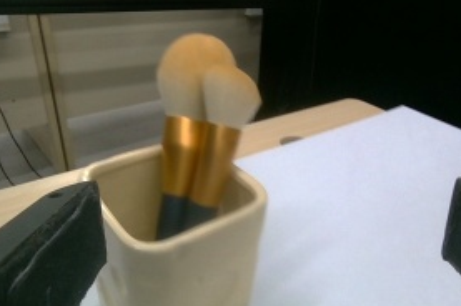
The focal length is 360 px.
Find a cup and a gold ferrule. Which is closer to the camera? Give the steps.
Cup: pixel (175, 281), depth: about 16.6 cm
Gold ferrule: pixel (222, 137), depth: about 19.7 cm
Depths: 16.6 < 19.7
Closer: cup
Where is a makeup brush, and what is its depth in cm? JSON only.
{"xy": [197, 50], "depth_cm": 20.1}
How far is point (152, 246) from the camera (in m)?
0.153
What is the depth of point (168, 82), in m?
0.201
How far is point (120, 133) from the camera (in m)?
1.660
